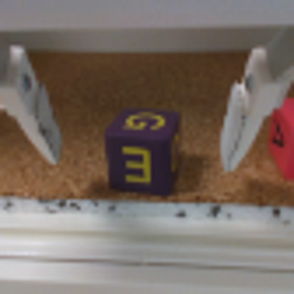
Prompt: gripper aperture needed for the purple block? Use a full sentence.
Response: To fit around the purple block, the fingers should spread 3.7 cm.

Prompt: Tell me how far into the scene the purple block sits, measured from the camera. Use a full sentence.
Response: The camera's distance to the purple block comes out to 19.0 cm.

